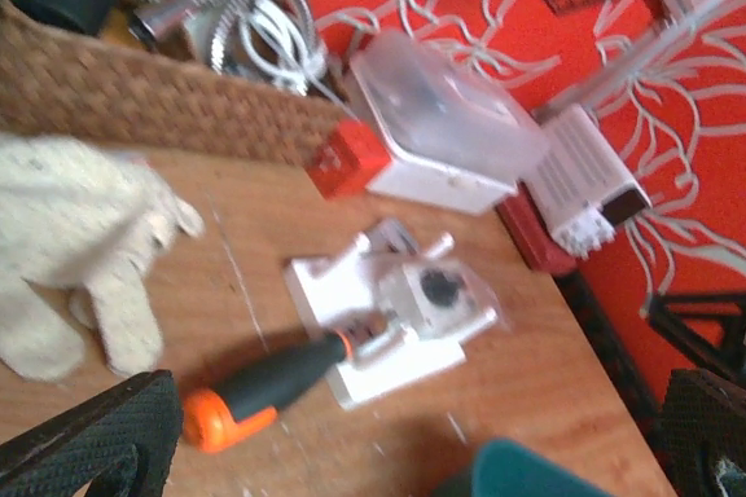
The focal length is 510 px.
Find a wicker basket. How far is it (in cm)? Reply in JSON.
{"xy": [60, 83], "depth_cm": 30.4}
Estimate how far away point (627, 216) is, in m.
0.764
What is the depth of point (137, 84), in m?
0.330
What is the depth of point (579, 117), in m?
0.811
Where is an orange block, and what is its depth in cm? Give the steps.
Pixel: (352, 157)
Opposite edges: (319, 189), (374, 134)
Apparent size = √((374 - 319)² + (189 - 134)²) = 78 px
True size ≈ 8.0 cm
Depth = focal length · true size / apparent size = 510 · 8.0 / 78 = 52.3 cm
